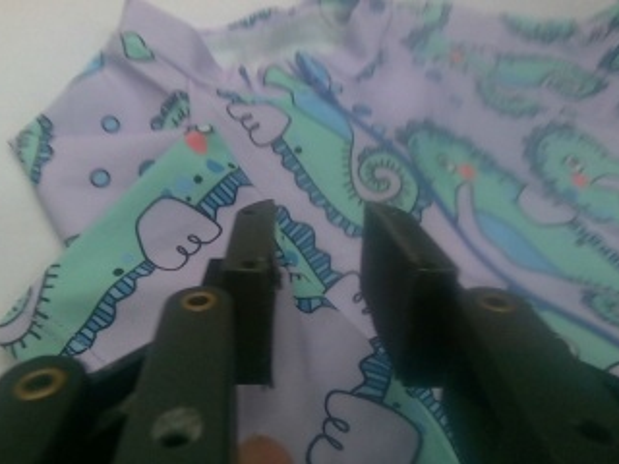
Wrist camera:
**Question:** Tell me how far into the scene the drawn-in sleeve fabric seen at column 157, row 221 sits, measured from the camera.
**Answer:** 5.2 inches.

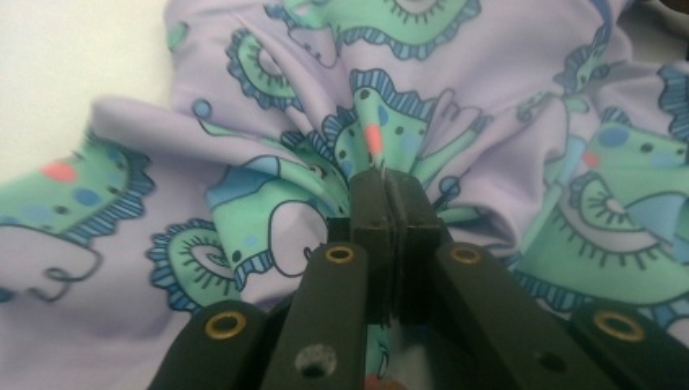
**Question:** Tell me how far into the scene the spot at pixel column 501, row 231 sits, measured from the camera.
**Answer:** 4.1 inches.

